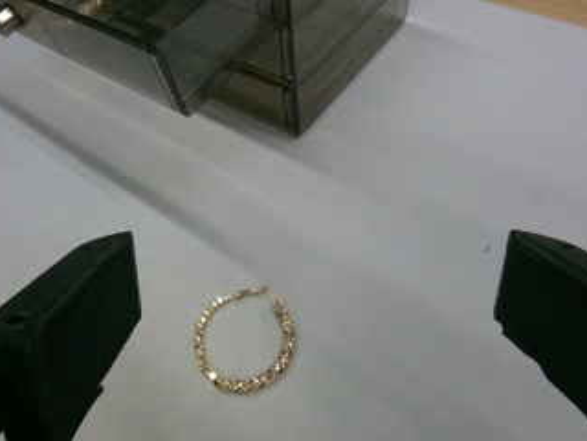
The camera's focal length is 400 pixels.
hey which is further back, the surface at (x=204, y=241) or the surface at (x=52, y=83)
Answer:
the surface at (x=52, y=83)
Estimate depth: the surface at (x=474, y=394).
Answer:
~0.154 m
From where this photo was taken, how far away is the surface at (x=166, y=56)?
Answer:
~0.130 m
